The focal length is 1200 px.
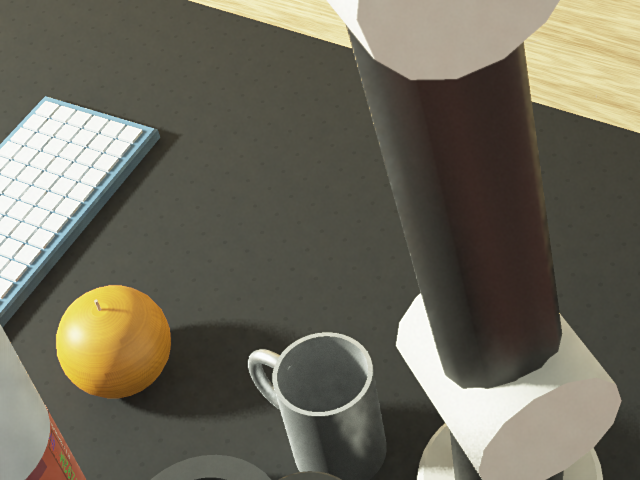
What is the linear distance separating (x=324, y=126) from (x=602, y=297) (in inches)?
11.94

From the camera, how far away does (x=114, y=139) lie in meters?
1.078

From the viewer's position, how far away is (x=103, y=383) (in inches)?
33.92

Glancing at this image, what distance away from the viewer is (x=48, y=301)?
38.60 inches

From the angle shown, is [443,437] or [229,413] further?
[229,413]

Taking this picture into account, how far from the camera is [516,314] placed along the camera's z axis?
0.595m

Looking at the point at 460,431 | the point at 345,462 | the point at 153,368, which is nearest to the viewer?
the point at 460,431

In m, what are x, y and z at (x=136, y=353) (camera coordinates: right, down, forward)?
(-0.131, 0.081, 0.859)

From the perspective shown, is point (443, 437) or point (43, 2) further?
point (43, 2)

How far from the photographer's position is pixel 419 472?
0.794 meters

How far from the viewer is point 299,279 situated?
959 millimetres

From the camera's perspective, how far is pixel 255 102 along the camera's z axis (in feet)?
3.630

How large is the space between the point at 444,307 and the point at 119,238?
48.0 centimetres

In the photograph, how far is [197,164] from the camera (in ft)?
3.487

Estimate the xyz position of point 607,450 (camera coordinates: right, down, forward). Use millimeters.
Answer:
(196, 144, 821)

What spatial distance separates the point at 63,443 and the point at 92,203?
33.6 centimetres

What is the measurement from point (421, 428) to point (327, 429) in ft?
0.350
